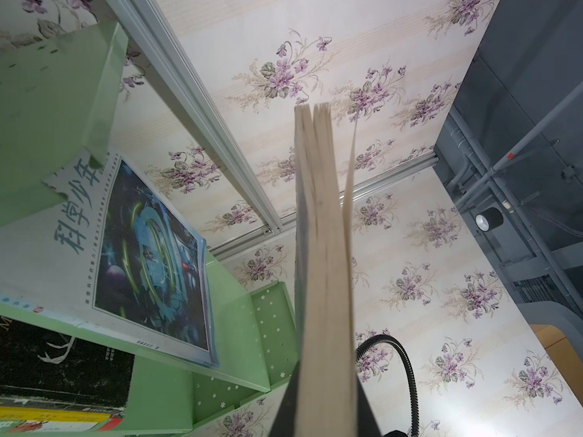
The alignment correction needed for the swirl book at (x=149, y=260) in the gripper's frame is 17.6 centimeters left and 6.4 centimeters down.
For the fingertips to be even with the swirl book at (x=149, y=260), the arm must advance 16.6 centimeters.
